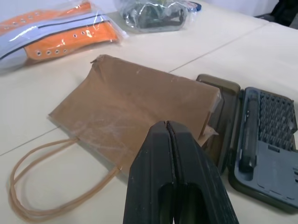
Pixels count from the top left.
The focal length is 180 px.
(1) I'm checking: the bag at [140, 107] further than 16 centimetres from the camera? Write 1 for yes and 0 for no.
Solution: 1
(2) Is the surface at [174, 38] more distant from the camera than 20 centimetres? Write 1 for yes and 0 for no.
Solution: 1
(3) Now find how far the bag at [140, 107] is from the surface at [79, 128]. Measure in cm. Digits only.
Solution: 8.4
